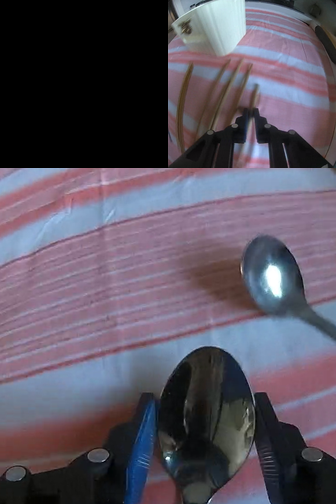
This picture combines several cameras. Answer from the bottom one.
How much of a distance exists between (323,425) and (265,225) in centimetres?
11.6

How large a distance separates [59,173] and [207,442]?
22.4cm

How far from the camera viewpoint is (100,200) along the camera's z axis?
6.92 inches

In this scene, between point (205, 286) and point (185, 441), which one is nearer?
point (185, 441)

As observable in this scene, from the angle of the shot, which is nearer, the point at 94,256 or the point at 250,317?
the point at 250,317

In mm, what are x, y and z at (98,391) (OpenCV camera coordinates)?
(-34, 26, 133)

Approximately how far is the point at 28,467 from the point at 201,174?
20.8 centimetres

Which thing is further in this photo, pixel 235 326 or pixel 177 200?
pixel 177 200

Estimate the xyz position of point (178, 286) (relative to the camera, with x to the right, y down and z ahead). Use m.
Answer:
(0.005, -0.026, 0.146)

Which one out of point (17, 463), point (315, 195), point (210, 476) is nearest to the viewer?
point (210, 476)

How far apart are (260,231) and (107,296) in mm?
95

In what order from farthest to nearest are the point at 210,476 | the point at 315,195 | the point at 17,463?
the point at 315,195
the point at 17,463
the point at 210,476

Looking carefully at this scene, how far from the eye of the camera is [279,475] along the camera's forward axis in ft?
0.234

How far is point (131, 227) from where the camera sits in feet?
0.537

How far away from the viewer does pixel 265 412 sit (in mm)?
99

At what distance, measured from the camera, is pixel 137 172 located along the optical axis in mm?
182

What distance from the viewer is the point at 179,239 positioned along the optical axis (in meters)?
0.156

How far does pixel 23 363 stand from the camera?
0.469 ft

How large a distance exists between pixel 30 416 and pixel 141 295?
87 millimetres

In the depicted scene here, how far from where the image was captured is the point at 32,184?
19.5 cm

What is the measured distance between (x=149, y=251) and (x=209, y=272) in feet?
0.121

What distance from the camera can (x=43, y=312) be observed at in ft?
0.498

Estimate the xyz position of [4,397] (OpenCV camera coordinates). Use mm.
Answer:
(-92, 34, 138)
